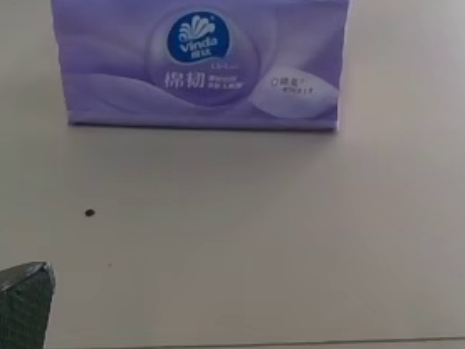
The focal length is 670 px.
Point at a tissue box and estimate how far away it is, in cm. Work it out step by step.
Location: (163, 44)
Edge pixels: (56, 36), (343, 36)
Span in the image = 343 - 56 = 287 px
Actual span ≈ 11.3 cm
Depth = focal length × actual span / span in the image = 670 × 11.3 / 287 = 26.4 cm
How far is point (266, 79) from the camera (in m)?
0.27
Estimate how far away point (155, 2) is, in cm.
25.5
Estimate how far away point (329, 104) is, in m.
0.28
